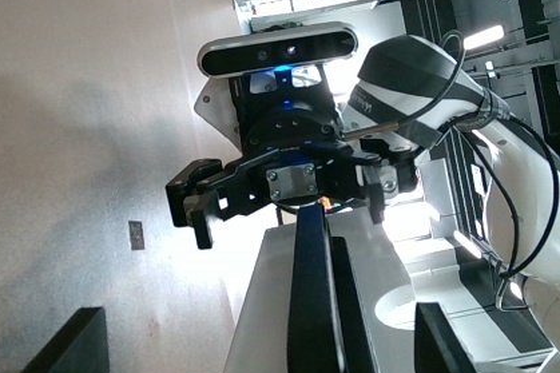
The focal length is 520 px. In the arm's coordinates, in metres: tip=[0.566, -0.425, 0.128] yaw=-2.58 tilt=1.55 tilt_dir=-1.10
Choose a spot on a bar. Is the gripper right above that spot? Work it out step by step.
Bar: at (314, 326)
Going straight down, the gripper lands at: (264, 314)
Gap right in the image ≈ 0.001 m
Gap up in the image ≈ -0.011 m
Image right, in the arm's axes = (cos(yaw), sin(yaw)) = (cos(-2.58), sin(-2.58)) = (-0.846, -0.533)
Image up, in the arm's axes = (-sin(yaw), cos(yaw)) = (0.533, -0.846)
Move = gap right × image right + gap up × image up = 0.001 × (-0.846, -0.533) + (-0.011) × (0.533, -0.846) = (-0.007, 0.009) m
Goal = tip + move = (0.566, -0.425) + (-0.007, 0.009) = (0.559, -0.416) m
Distance to move = √((-0.007)² + 0.009²) = 0.011 m
Lined up (within 0.02 m)? 0.011 < 0.02, so yes
